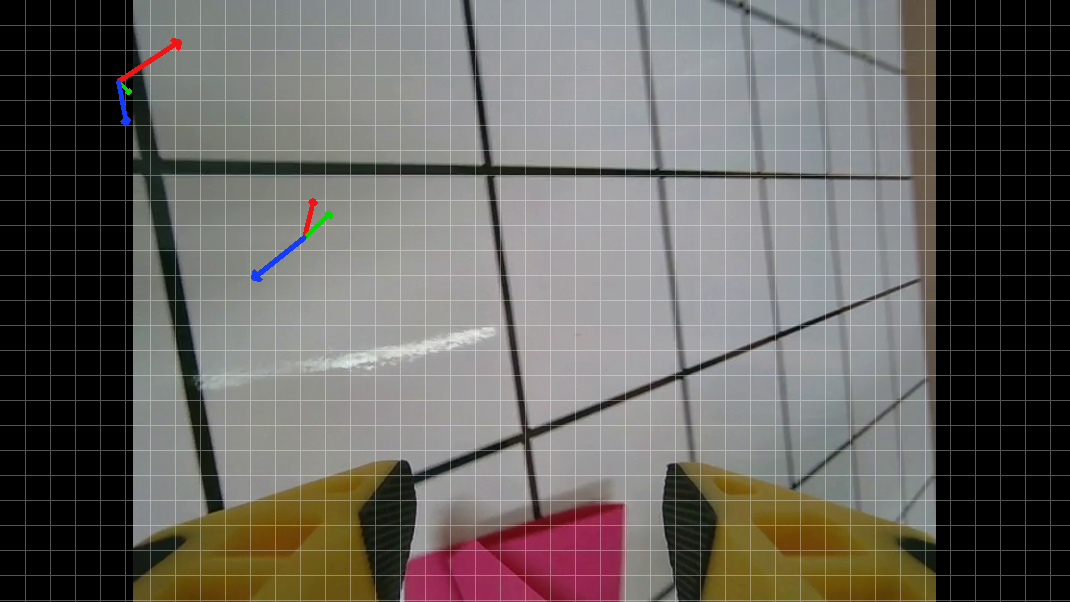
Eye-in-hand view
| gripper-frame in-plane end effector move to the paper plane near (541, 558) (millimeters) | right 2 / down 97 |
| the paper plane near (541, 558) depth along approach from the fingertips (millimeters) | 56 |
